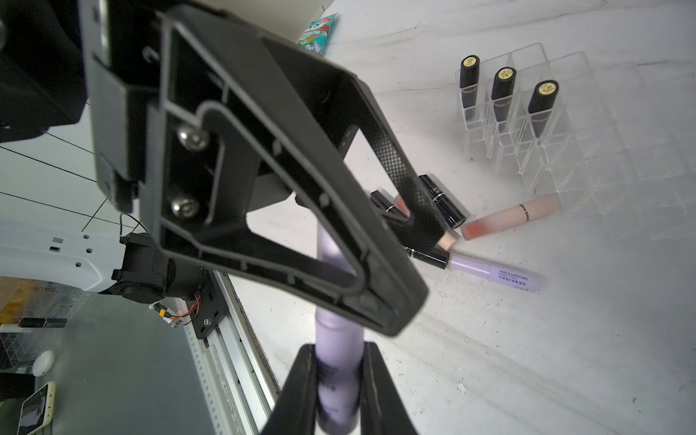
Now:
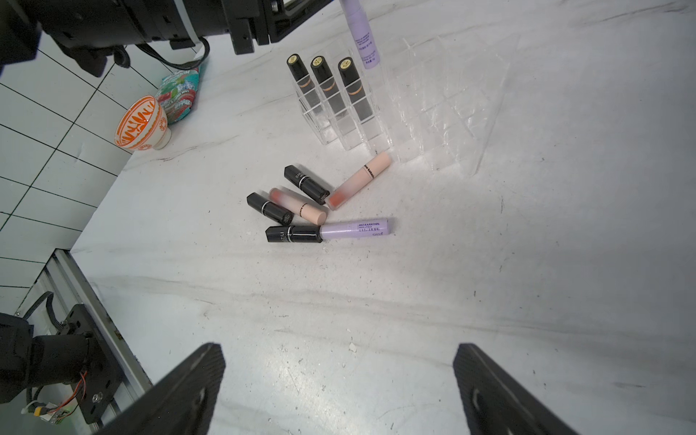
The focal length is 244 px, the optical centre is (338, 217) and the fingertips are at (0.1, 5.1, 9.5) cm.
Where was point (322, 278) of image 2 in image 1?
[438, 305]
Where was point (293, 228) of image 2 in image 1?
[419, 246]
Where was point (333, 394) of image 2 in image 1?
[431, 421]
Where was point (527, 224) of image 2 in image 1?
out of view
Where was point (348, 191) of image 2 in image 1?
[492, 227]
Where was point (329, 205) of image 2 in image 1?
[463, 233]
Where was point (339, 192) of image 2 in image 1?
[480, 224]
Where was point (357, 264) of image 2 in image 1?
[483, 308]
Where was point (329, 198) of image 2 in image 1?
[466, 226]
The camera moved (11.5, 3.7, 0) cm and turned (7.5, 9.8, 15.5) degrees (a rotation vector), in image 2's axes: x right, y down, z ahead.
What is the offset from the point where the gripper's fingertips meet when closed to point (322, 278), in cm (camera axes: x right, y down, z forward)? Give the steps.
Same point in image 1: (438, 305)
Lens distortion: small
Without the rotation = (438, 305) rotated by (-7.5, -9.8, -15.5) degrees = (419, 311)
Parallax in x = 419 - 322 = 97 px
Pixels from centre = 419 - 338 = 81 px
Depth = (focal length · move right - pixels from centre · move ahead) / parallax = (244 · 11.5 - 81 · 0) / 97 = (2806 - 0) / 97 = 2806 / 97 = 28.9 cm
Right of the camera ≈ -1.9 cm
Down from the camera ≈ 6.8 cm
From the fingertips = (right, down, depth) - fingertips = (-1.9, 6.8, 28.9) - (0.1, 5.1, 9.5) = (-2.0, 1.7, 19.4) cm
Is that point where the fingertips would close? no
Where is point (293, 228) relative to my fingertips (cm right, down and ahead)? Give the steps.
Same point in image 1: (419, 246)
Lens distortion: small
Without the rotation = (419, 246) rotated by (-7.5, -9.8, -15.5) degrees = (385, 260)
Parallax in x = 385 - 293 = 92 px
Pixels from centre = 385 - 338 = 47 px
Depth = (focal length · move right - pixels from centre · move ahead) / parallax = (244 · 11.5 - 47 · 0) / 92 = (2806 - 0) / 92 = 2806 / 92 = 30.5 cm
Right of the camera = (x - centre x) · depth / focal length = (293 - 338) · 30.5 / 244 = -5.6 cm
Down from the camera = (y - centre y) · depth / focal length = (228 - 217) · 30.5 / 244 = 1.4 cm
From the fingertips = (right, down, depth) - fingertips = (-5.6, 1.4, 30.5) - (0.1, 5.1, 9.5) = (-5.7, -3.7, 21.0) cm
Is that point where the fingertips would close? no
